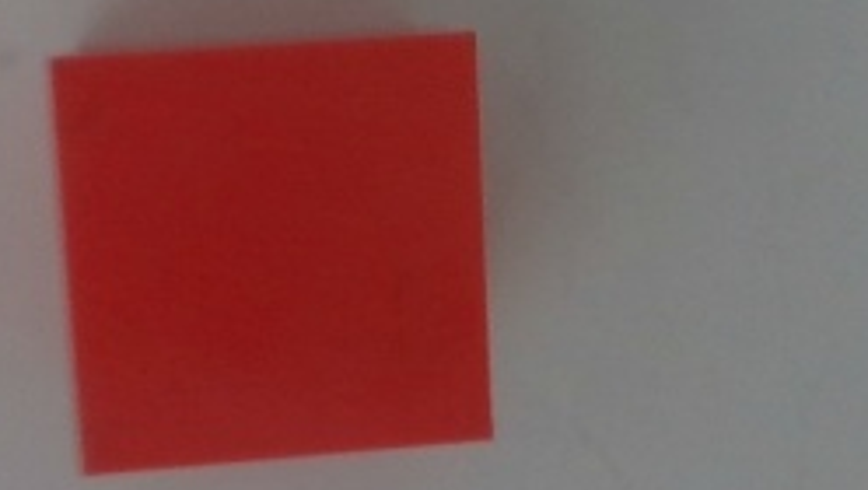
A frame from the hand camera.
(1) Before the grasp: does the red cube @ (271, 246) fit within a 34 mm grip aperture? True or false?
Solution: False.
(2) What's the depth to the red cube @ (271, 246)? In millimetres, please.
Solution: 180 mm.
